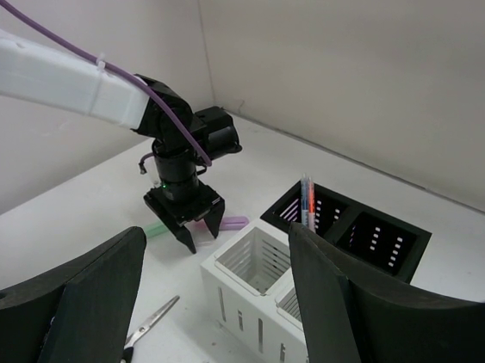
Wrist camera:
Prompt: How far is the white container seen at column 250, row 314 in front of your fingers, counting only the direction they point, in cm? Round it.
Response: 5cm

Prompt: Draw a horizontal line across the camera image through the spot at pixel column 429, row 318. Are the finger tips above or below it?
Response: above

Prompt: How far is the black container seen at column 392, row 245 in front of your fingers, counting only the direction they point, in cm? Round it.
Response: 15cm

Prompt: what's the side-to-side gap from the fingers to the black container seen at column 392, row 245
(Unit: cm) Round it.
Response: 23cm to the right

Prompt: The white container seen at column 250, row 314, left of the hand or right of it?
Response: right

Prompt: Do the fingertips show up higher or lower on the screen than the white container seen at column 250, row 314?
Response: higher

